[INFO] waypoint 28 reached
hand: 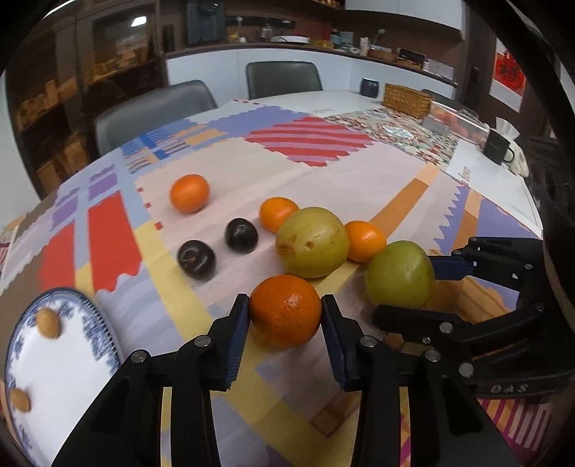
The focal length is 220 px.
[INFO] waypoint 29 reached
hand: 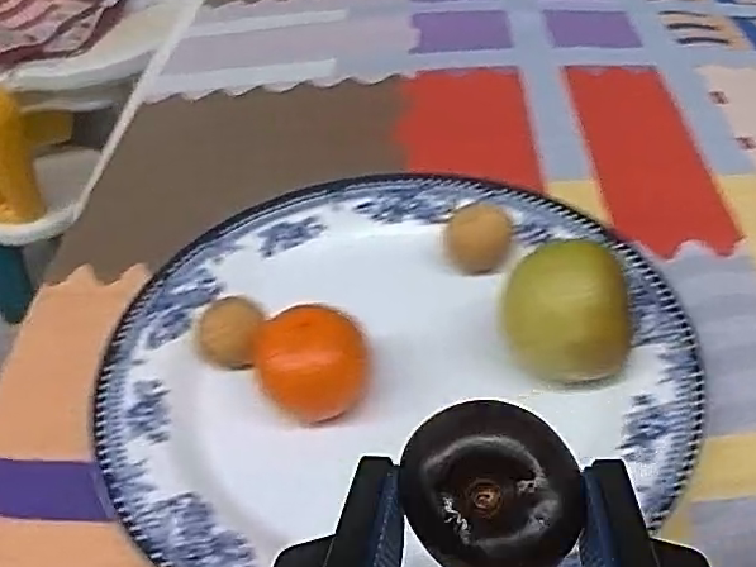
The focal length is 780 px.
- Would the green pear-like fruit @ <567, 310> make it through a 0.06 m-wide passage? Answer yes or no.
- Yes
